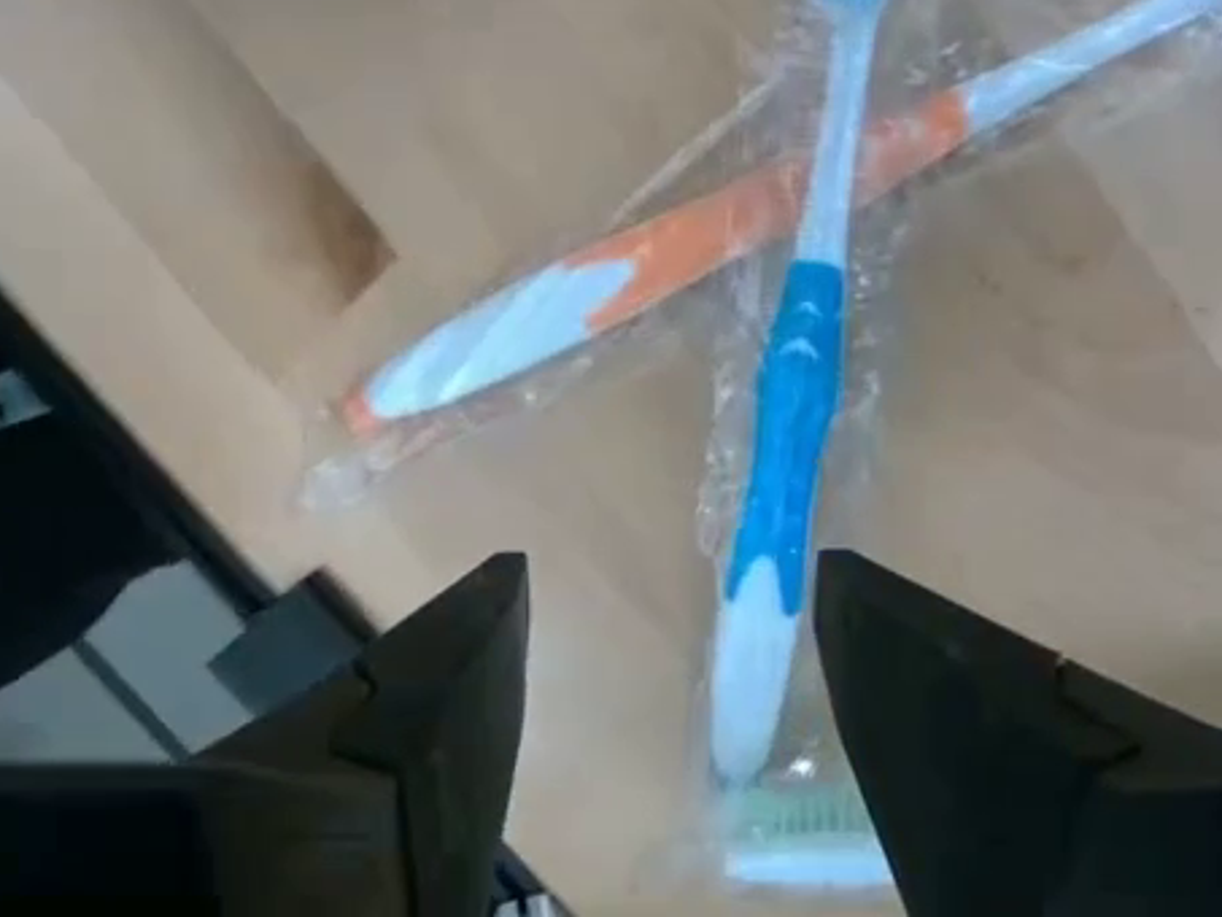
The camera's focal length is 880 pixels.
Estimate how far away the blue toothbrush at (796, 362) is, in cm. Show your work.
Real size ≈ 1.2 cm
Endpoints: (761, 356), (843, 370)
Apparent size = √((843 − 761)² + (370 − 356)²) = 83 px
Distance = focal length × real size / apparent size = 880 × 1.2 / 83 = 12.7 cm
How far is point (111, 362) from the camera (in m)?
0.20
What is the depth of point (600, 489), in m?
0.17
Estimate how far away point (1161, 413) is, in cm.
12.6
